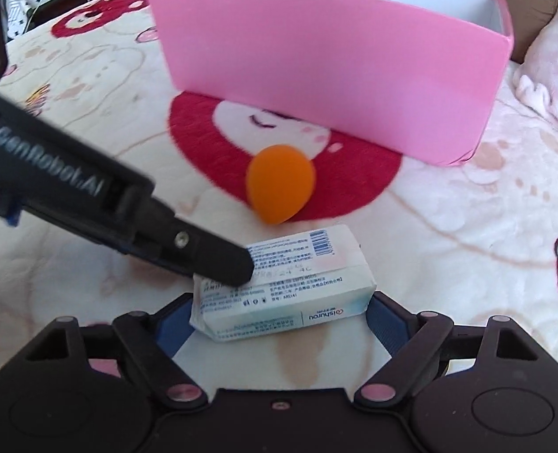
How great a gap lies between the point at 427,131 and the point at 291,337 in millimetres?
157

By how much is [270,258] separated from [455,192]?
0.145 m

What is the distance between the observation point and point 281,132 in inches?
9.52

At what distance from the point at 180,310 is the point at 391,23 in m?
0.183

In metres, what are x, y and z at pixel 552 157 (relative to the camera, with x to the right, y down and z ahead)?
(0.245, -0.061, 0.213)

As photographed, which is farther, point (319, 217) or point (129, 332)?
point (319, 217)

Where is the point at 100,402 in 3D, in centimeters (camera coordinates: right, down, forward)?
(-3.3, 3.3, 4.8)

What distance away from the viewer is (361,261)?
0.134m

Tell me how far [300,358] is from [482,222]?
14.4 centimetres

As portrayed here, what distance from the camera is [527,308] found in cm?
14.4

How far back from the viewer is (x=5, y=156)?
59 mm

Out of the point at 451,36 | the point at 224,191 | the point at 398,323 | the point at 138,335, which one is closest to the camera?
the point at 138,335

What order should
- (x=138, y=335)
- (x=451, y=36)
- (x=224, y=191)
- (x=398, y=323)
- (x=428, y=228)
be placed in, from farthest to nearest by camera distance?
(x=224, y=191) > (x=428, y=228) > (x=451, y=36) > (x=398, y=323) > (x=138, y=335)

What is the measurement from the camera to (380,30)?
0.526 feet

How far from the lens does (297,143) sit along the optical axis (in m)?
0.234

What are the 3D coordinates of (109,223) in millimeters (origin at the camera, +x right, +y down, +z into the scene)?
(-46, -1, 81)

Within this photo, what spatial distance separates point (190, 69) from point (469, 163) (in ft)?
0.827

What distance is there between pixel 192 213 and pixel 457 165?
192 mm

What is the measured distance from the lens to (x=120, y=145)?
0.244 metres

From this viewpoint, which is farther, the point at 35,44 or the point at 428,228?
the point at 35,44

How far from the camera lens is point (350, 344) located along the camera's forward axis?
14.6 cm

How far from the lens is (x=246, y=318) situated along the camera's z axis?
0.127 m

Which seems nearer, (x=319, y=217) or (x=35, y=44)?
(x=319, y=217)
